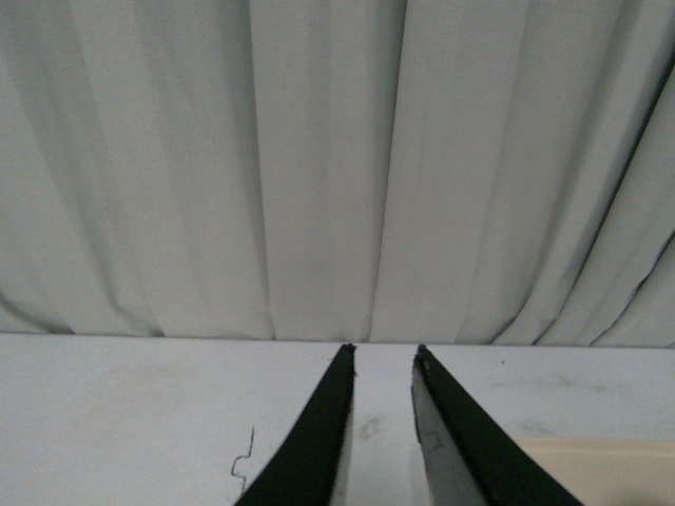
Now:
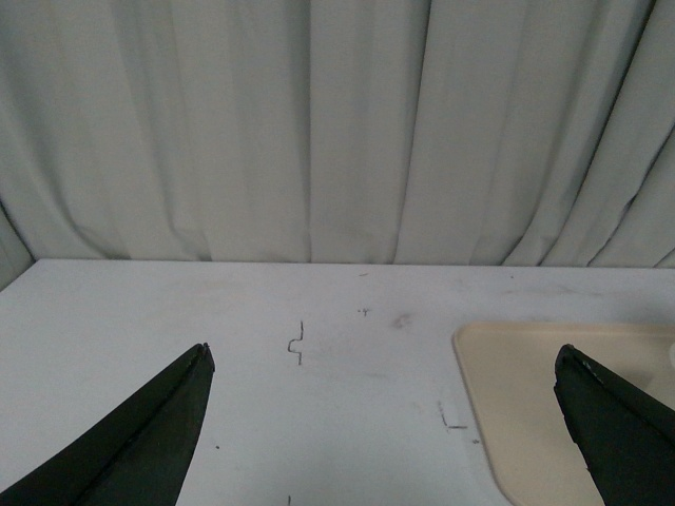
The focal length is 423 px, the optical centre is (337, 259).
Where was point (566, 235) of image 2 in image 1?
[566, 317]
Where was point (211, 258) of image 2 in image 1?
[163, 334]
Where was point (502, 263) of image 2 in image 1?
[492, 341]
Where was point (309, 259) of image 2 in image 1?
[273, 336]
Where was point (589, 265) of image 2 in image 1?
[591, 345]
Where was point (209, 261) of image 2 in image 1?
[161, 338]
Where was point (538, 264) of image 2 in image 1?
[533, 343]
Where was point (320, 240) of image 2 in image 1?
[282, 321]
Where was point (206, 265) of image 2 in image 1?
[156, 343]
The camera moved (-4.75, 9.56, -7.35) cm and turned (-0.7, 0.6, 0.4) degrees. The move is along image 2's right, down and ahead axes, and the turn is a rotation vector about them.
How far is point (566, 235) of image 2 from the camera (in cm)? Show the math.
Same point in image 1: (566, 317)
Lens distortion: small
Corrected for the turn = (566, 317) rotated by (0.7, -0.6, -0.4) degrees = (560, 310)
Disparity in y = 310 − 235 = 75 px
Pixels from centre = 310 − 259 = 51 px
Depth = (focal length × move down − pixels from centre × move ahead) ÷ disparity = (423 × 9.56 − 51 × (-7.35)) ÷ 75 = (4043.88 − (-374.85)) ÷ 75 = 4418.73 ÷ 75 = 58.9 cm
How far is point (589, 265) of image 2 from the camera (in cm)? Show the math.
Same point in image 1: (591, 345)
Lens distortion: small
Corrected for the turn = (591, 345) rotated by (0.7, -0.6, -0.4) degrees = (585, 337)
Disparity in y = 337 − 265 = 72 px
Pixels from centre = 337 − 259 = 78 px
Depth = (focal length × move down − pixels from centre × move ahead) ÷ disparity = (423 × 9.56 − 78 × (-7.35)) ÷ 72 = (4043.88 − (-573.3)) ÷ 72 = 4617.18 ÷ 72 = 64.1 cm
